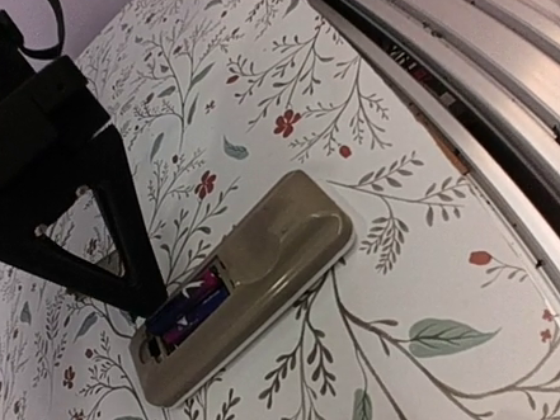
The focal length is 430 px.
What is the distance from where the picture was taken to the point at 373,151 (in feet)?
0.659

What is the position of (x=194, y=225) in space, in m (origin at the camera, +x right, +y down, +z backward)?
(-0.050, 0.009, -0.253)

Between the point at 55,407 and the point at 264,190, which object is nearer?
the point at 264,190

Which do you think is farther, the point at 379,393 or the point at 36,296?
the point at 36,296

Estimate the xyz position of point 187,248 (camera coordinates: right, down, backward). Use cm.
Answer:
(-5.4, 2.2, -24.8)

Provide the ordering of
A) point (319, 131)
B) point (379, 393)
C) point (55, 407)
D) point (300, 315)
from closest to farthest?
point (379, 393), point (300, 315), point (319, 131), point (55, 407)

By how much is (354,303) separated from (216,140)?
15.3 centimetres

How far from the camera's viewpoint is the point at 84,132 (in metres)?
0.143

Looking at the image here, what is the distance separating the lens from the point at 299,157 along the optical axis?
227 millimetres

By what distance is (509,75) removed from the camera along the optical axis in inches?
6.80

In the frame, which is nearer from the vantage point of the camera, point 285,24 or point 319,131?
point 319,131

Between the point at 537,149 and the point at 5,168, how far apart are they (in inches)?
7.59

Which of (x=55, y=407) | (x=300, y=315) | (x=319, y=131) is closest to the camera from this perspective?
(x=300, y=315)

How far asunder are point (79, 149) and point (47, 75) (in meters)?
0.031

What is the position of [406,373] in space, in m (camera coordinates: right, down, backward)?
(0.048, 0.059, -0.147)

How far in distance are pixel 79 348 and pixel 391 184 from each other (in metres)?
0.234

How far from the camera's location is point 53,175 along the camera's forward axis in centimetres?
13.9

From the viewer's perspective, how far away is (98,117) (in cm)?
14.5

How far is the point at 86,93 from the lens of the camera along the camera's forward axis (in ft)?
0.462

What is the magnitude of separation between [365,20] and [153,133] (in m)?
0.185

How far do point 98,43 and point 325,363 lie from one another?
589mm

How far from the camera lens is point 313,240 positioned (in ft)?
0.586

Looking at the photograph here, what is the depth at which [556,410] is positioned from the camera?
0.111 m
